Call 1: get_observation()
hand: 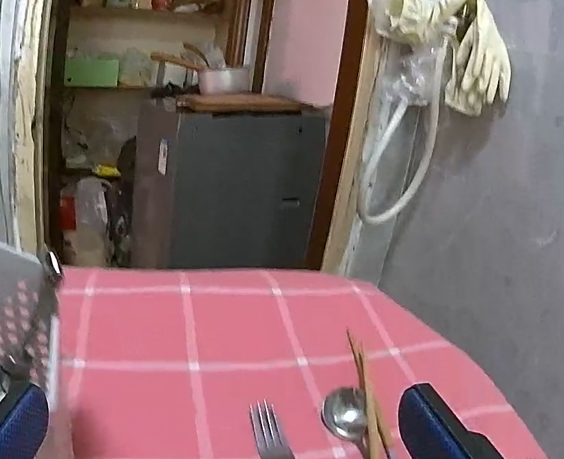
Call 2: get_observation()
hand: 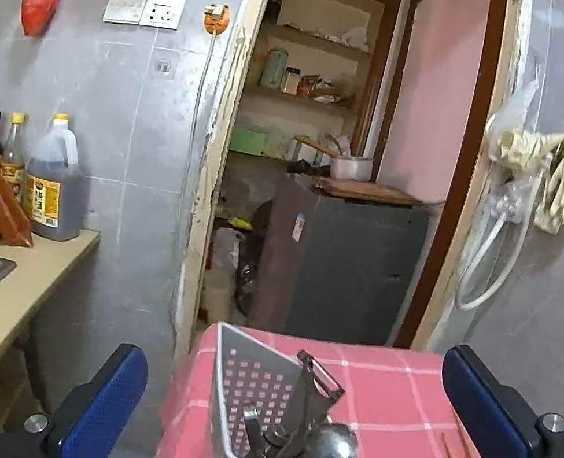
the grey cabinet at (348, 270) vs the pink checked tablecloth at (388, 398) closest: The pink checked tablecloth.
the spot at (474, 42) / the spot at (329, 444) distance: 1.54 m.
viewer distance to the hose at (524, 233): 0.76 m.
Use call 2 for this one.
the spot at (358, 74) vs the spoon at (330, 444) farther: The spot at (358, 74).
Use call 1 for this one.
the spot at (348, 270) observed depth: 1.06 m.
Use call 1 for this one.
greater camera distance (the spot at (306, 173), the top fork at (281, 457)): The spot at (306, 173).
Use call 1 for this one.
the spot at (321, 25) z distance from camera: 1.40 m.
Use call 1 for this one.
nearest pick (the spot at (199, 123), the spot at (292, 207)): The spot at (199, 123).
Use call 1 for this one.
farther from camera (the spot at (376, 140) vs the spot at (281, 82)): The spot at (281, 82).
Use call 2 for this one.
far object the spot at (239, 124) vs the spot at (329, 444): The spot at (239, 124).
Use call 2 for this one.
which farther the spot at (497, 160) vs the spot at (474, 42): The spot at (474, 42).
